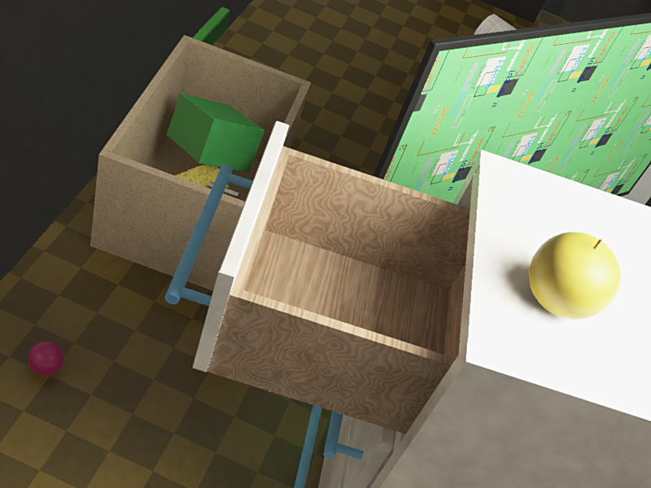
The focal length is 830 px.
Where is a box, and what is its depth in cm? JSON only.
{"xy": [215, 132], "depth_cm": 110.6}
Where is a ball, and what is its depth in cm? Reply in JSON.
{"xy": [45, 358], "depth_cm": 95.4}
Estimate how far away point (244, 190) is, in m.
1.28
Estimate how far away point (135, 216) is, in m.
1.07
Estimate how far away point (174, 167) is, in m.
1.27
